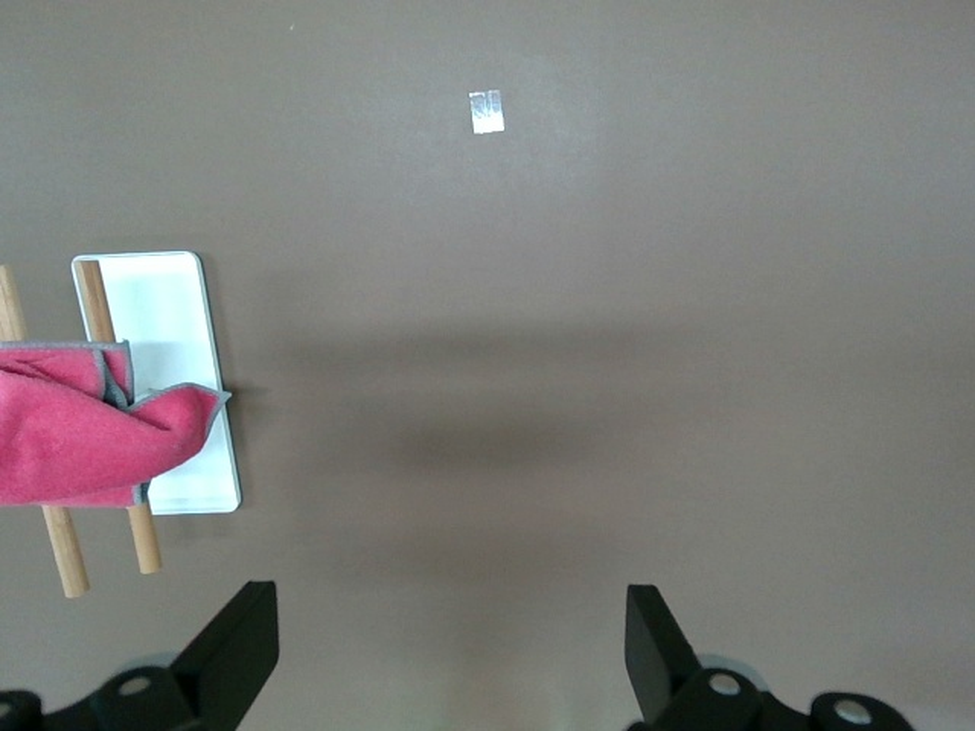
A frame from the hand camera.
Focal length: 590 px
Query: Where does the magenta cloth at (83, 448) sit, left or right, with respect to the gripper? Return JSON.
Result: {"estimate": "left"}
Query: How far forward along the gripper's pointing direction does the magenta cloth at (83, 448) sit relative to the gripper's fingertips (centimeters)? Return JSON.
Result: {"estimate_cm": 21.8}
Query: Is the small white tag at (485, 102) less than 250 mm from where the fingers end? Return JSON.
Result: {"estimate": false}
